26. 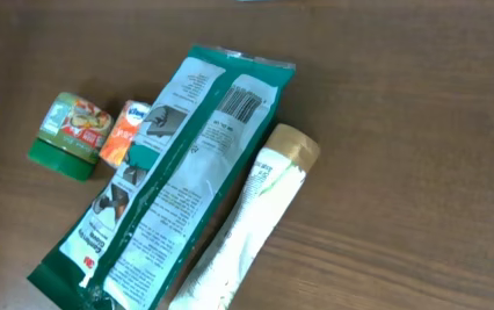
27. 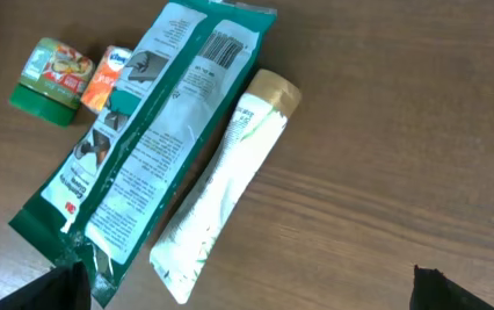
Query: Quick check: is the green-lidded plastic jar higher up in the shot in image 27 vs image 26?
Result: yes
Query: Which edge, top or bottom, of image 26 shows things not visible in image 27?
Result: top
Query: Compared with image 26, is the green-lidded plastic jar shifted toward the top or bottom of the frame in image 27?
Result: top
